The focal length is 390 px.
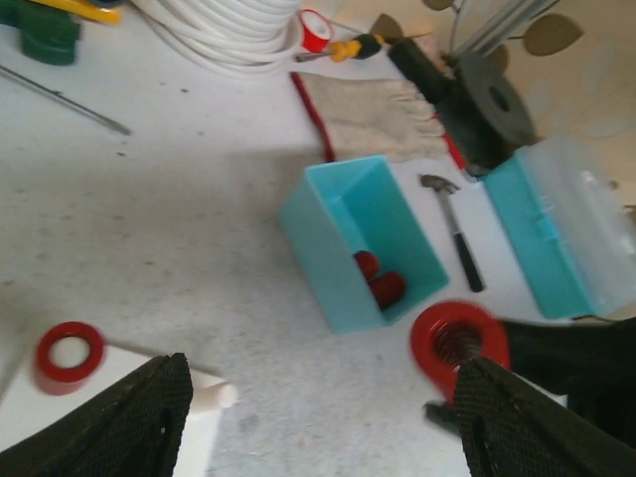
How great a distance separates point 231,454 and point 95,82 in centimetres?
31.4

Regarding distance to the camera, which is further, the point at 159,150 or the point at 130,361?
the point at 159,150

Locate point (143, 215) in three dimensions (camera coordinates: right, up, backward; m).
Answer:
(-0.141, 0.022, -0.301)

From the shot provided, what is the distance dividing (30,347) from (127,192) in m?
0.13

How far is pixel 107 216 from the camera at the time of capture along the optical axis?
285mm

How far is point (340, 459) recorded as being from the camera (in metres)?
0.31

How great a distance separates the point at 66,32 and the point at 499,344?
368 mm

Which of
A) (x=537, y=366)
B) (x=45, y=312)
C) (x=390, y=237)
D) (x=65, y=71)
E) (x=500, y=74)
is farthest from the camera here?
(x=500, y=74)

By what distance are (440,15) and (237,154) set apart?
1.716 ft

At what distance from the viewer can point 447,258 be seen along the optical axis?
50.3 cm

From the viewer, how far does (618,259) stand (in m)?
0.53

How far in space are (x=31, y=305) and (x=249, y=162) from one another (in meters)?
0.22

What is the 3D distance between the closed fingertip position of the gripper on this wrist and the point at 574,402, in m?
0.10

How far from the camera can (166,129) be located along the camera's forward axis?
343mm

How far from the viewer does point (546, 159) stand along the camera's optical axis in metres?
0.57

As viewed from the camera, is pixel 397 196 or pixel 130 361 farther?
pixel 397 196

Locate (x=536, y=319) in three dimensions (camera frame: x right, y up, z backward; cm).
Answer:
(31.2, -11.2, -56.6)

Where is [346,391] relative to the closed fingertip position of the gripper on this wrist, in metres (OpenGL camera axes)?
(0.019, -0.096, -0.243)

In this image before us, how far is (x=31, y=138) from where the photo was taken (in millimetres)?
276

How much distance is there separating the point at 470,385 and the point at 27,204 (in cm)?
29.5

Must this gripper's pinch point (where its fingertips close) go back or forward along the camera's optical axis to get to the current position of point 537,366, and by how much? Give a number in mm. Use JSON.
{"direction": "forward", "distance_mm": 34}

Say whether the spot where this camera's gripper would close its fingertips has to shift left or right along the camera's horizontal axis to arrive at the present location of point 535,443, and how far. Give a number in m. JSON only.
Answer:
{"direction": "right", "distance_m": 0.033}

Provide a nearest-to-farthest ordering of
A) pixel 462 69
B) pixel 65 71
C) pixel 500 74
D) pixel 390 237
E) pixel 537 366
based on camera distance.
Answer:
pixel 537 366, pixel 65 71, pixel 390 237, pixel 462 69, pixel 500 74

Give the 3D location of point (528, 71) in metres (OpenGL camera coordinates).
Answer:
(0.388, 0.327, -0.729)

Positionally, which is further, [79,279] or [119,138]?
[119,138]

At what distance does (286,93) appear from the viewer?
1.489 feet

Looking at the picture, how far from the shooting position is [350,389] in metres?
0.34
